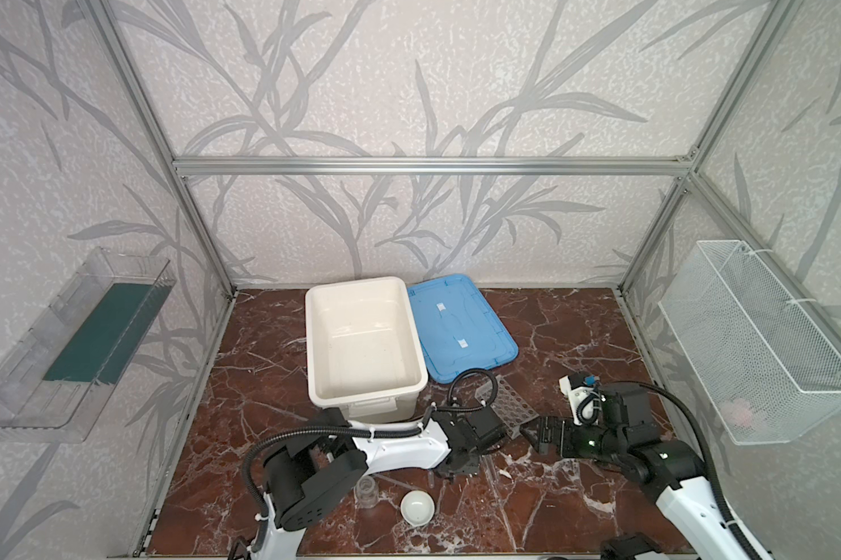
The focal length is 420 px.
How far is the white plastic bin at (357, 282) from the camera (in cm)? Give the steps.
Physical size ≈ 23.3 cm
Edges: (308, 285), (406, 278)
Size in pixels = √((406 - 308)² + (285 - 278)²) = 98 px
Distance = focal length · physical size / size in pixels = 420 · 23.3 / 98 = 99.9 cm
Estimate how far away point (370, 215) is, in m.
1.100
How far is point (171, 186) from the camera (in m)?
0.978
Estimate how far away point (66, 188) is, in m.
0.692
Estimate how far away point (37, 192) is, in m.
0.642
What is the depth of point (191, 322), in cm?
109.4
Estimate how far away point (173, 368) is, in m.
1.007
